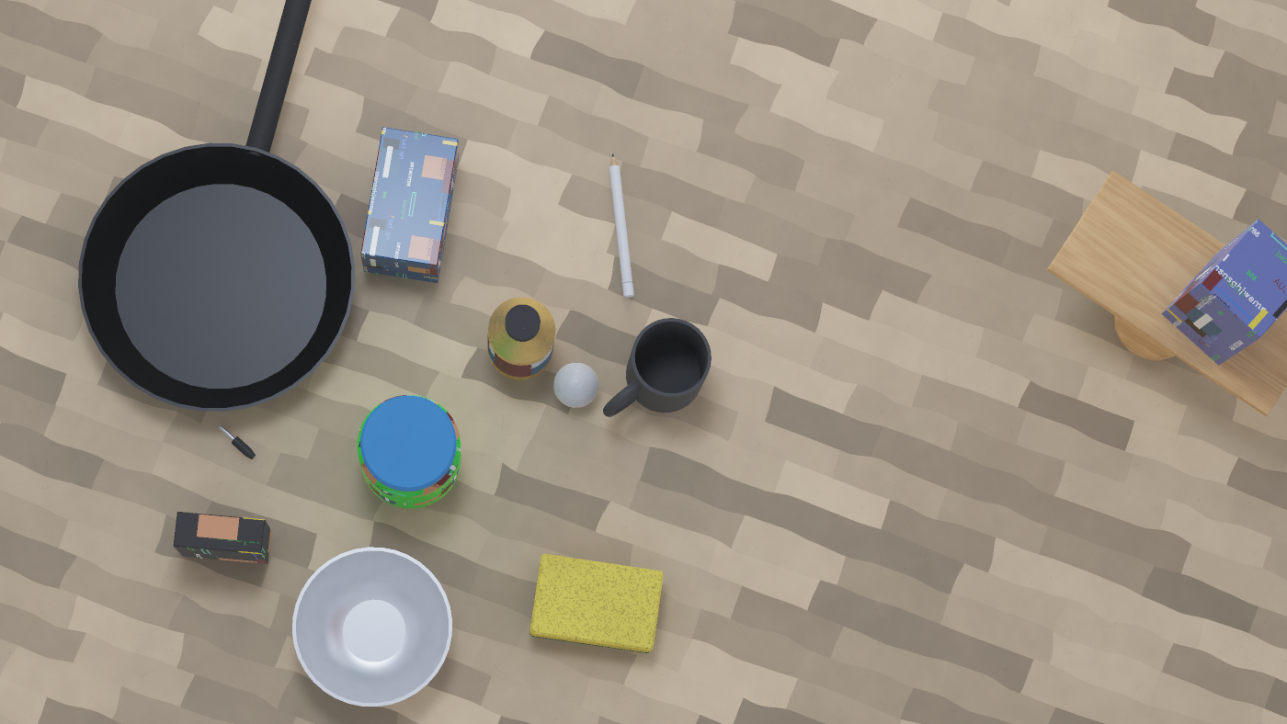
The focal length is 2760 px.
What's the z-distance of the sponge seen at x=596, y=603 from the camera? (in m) 2.39 metres.
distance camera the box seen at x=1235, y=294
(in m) 2.24 metres.
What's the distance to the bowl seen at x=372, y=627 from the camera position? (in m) 2.41 metres.
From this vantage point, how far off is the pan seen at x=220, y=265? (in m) 2.45 metres.
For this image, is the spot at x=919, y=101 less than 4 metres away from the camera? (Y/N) Y.
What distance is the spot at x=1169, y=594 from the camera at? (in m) 2.46 metres.
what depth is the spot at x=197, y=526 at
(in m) 2.33 metres.
